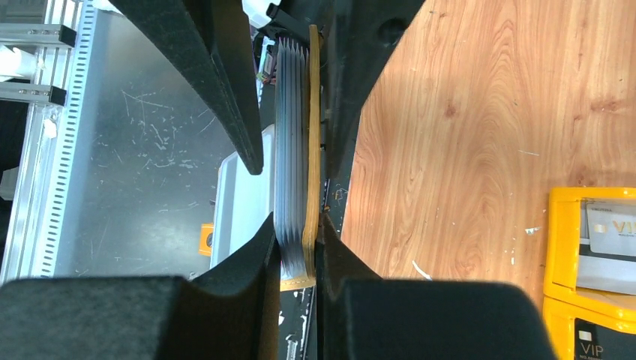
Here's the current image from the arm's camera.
What depth does the camera see pixel (488, 329) at? In millimetres, please.
=> around 31 mm
From this vantage point, how far off is pixel (264, 122)? In millimetres, please.
=> around 477 mm
Can you tell how far pixel (378, 16) is from the camera? In millimetres, please.
=> around 82 mm
Range to pixel (617, 335)? In millimetres, please.
=> around 342 mm
